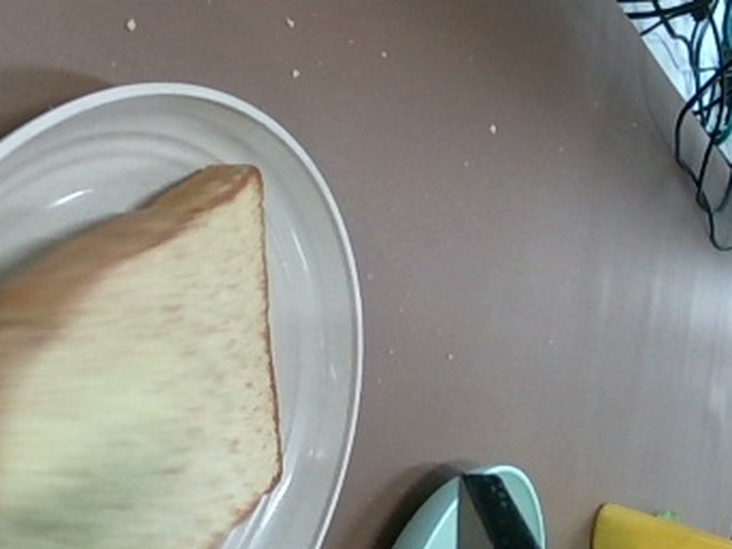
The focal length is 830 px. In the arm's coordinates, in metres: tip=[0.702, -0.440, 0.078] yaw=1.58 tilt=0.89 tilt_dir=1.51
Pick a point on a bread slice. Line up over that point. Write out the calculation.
Bread slice: pixel (98, 403)
Spot straight below the gripper: (67, 427)
Gap right in the image ≈ 0.009 m
Gap up in the image ≈ 0.002 m
Image right, in the arm's axes = (cos(yaw), sin(yaw)) = (cos(1.58), sin(1.58)) = (-0.009, 1.000)
Image up, in the arm's axes = (-sin(yaw), cos(yaw)) = (-1.000, -0.009)
Move = gap right × image right + gap up × image up = 0.009 × (-0.009, 1.000) + 0.002 × (-1.000, -0.009) = (-0.002, 0.009) m
Target = tip + move = (0.702, -0.440) + (-0.002, 0.009) = (0.700, -0.431) m
Distance to move = √((-0.002)² + 0.009²) = 0.009 m
Lined up before the move (within 0.02 m)? 0.009 < 0.02, so yes
